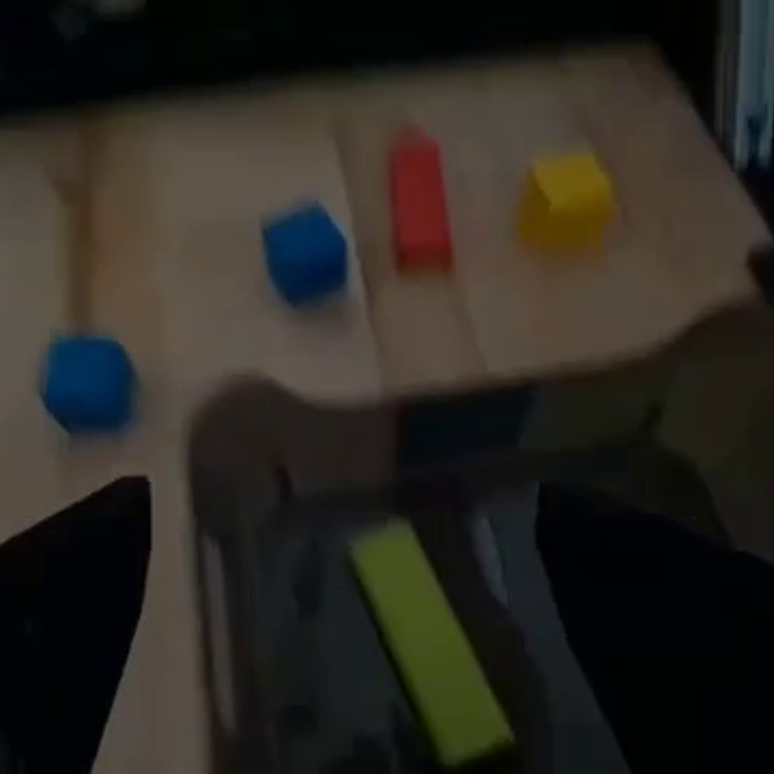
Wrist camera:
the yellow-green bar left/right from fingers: right: 3.4 centimetres
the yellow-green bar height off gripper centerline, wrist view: down: 9.9 centimetres
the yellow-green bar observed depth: 22.6 centimetres
